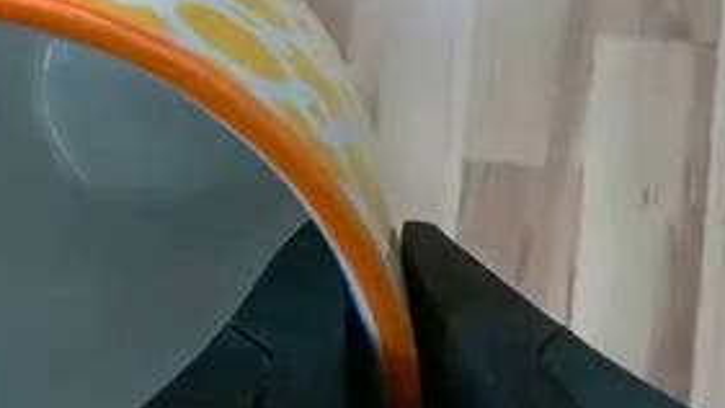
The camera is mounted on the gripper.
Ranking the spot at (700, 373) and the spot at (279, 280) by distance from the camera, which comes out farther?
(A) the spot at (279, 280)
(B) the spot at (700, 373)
B
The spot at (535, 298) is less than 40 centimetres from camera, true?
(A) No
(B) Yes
B
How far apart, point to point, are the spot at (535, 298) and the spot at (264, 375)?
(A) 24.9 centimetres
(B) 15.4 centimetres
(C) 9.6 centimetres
A
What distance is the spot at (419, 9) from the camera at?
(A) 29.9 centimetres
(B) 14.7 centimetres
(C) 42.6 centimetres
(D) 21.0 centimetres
A
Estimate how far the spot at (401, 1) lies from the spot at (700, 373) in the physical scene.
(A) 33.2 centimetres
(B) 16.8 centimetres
B
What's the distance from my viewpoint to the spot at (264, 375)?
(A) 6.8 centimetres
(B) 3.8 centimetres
A
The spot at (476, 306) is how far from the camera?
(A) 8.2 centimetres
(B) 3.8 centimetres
A
